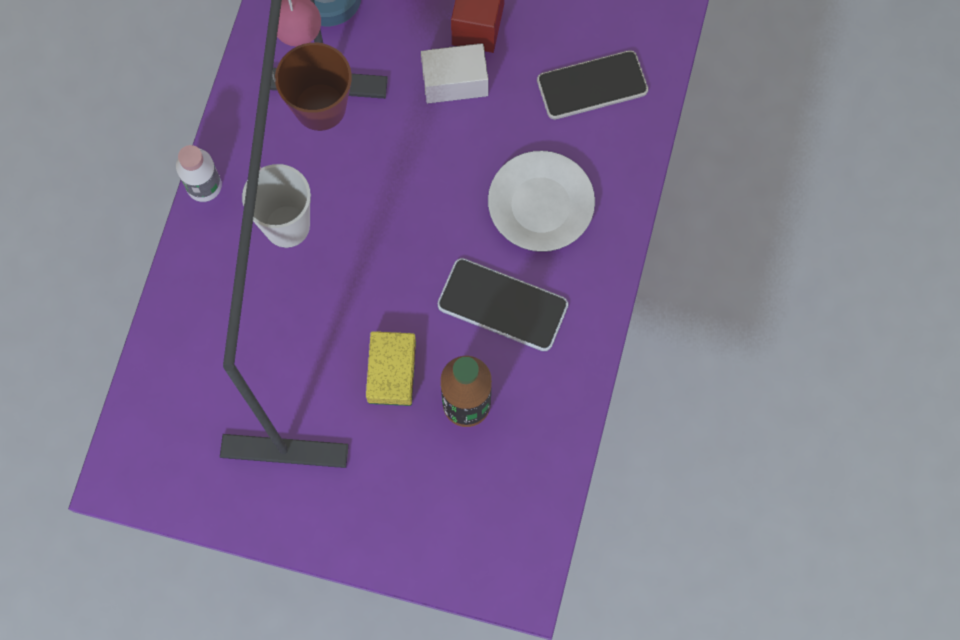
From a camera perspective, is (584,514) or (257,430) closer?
(257,430)

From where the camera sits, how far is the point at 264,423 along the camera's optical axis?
5.557ft

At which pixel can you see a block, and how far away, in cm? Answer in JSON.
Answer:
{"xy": [454, 73], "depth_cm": 197.2}

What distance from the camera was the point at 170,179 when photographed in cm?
282.9

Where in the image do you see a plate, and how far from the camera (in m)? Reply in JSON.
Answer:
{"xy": [541, 201], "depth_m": 1.975}

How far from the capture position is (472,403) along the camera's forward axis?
5.815 ft

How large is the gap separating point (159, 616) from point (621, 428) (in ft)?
2.903

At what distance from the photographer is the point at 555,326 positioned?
1.923 m

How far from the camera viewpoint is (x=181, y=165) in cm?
189.3

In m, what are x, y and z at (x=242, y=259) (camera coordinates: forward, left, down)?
(1.481, 0.237, -0.060)

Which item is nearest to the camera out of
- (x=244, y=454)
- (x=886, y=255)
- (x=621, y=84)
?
(x=244, y=454)

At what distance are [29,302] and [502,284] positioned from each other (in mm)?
1194

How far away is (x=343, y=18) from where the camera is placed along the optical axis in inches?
80.16

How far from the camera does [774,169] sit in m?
2.837

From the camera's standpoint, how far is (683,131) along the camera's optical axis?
9.378 feet

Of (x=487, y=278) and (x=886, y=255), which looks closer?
(x=487, y=278)

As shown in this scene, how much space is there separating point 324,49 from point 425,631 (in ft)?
4.249

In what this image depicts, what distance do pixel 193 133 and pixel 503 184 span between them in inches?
42.22

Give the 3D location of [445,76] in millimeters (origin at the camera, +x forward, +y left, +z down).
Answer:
(1971, 46, -323)
